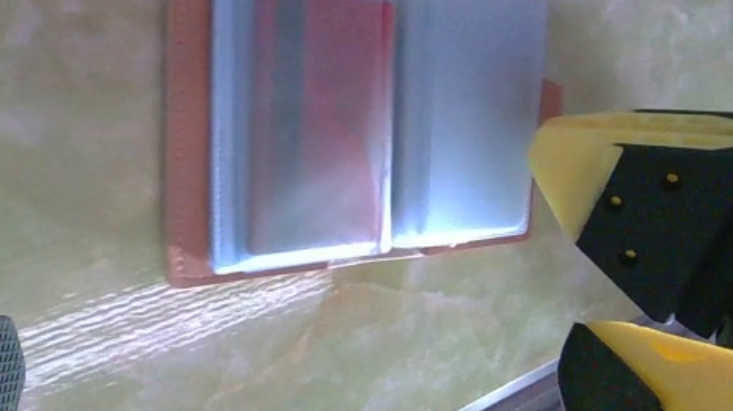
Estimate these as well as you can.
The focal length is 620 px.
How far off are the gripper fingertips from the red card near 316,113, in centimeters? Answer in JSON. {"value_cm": 11.4}
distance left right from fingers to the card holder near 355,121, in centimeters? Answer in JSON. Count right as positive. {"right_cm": 2.1}
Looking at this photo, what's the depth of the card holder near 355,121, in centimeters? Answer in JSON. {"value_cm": 21.2}
